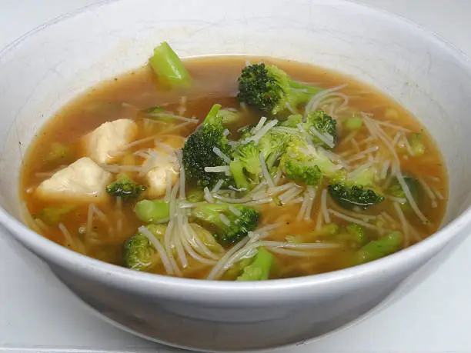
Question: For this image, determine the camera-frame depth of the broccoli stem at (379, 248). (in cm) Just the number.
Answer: 24.5

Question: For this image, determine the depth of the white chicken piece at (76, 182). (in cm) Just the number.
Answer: 26.2

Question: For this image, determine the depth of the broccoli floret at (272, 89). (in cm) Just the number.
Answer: 30.0

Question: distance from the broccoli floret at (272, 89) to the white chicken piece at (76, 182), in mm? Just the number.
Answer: 84

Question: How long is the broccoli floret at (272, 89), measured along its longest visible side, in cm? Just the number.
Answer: 3.1

